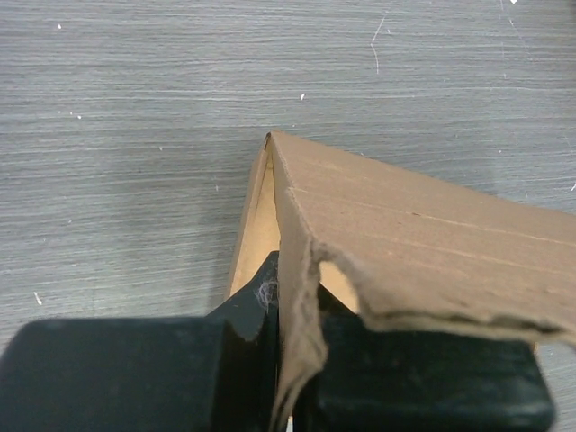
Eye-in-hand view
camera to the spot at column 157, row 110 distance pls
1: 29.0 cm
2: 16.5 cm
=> 1
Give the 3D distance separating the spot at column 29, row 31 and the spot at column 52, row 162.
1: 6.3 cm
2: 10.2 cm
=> 2
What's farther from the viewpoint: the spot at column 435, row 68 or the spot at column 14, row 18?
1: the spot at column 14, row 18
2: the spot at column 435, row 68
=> 2
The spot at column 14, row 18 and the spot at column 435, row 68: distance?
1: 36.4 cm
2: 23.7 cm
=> 1
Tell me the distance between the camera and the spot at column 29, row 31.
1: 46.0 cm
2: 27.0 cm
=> 2
